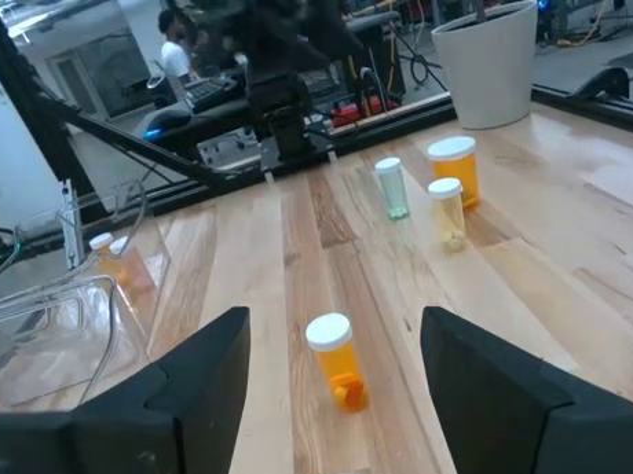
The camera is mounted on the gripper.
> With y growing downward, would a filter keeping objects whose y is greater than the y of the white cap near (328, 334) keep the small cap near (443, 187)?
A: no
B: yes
A
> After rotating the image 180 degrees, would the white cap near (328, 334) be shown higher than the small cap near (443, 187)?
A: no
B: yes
B
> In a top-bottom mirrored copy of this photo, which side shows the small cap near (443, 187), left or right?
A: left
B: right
B
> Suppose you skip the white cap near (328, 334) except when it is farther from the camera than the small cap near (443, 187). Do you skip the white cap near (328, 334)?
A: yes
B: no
A
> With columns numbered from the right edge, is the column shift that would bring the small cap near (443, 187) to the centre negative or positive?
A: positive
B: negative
A
